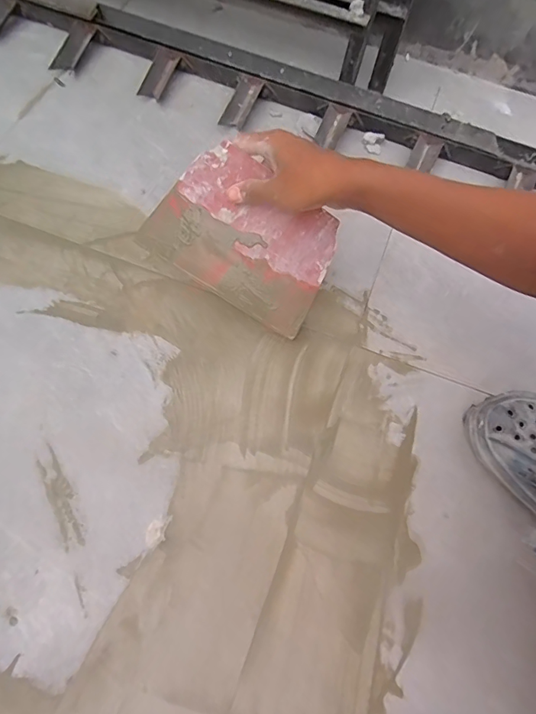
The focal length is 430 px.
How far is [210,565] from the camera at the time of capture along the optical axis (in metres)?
0.44

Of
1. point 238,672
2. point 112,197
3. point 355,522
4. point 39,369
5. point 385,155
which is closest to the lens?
point 238,672

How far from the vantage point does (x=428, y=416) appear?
0.52 m

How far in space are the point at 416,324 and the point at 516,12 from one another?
0.53 meters

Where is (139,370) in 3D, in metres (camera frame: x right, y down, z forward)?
(-0.155, 0.017, 0.520)

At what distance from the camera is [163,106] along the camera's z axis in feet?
2.27

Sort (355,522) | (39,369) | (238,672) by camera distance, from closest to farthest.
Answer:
(238,672)
(355,522)
(39,369)

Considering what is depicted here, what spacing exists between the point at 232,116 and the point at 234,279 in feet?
1.12

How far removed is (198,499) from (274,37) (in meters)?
0.81

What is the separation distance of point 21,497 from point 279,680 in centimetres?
31.7

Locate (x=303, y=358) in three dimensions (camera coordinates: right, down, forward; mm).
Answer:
(44, 2, 536)

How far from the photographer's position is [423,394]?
1.738 feet

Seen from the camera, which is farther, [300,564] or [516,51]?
[516,51]

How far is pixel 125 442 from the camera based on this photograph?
0.49 meters

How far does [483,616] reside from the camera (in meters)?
0.44

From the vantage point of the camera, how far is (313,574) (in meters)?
0.45

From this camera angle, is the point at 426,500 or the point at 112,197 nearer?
the point at 426,500

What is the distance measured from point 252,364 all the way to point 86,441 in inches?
8.23

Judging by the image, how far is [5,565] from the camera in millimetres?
428

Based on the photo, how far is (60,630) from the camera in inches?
16.19

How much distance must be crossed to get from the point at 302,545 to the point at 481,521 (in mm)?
201

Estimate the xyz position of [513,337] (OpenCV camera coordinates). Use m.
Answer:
(0.321, -0.025, 0.565)

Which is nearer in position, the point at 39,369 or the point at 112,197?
the point at 39,369
